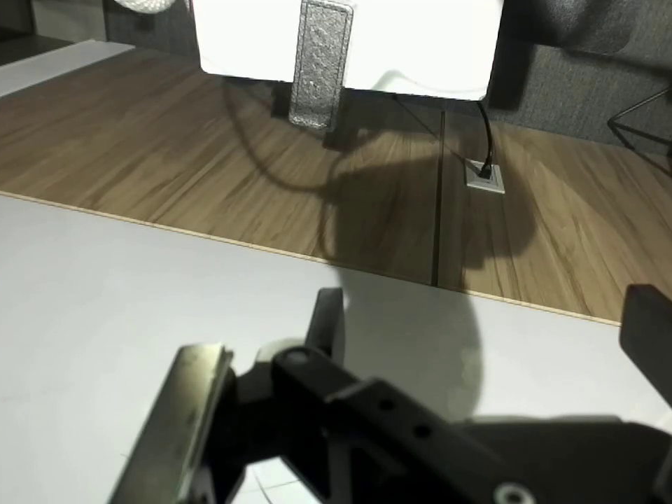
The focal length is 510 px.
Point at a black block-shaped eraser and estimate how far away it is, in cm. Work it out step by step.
Location: (323, 66)
Edges: (295, 61), (344, 67)
Size in pixels = √((344 − 295)² + (67 − 61)²) = 49 px
Physical size ≈ 5.0 cm
Distance = focal length × physical size ÷ size in pixels = 510 × 5.0 ÷ 49 = 52.0 cm
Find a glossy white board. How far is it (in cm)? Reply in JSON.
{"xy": [86, 279], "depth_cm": 64.8}
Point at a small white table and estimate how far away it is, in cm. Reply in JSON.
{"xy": [423, 41], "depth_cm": 49.8}
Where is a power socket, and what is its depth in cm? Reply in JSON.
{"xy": [485, 176], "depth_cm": 108.9}
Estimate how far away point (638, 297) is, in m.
0.152
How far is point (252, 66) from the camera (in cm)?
53.4
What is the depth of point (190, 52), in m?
1.521
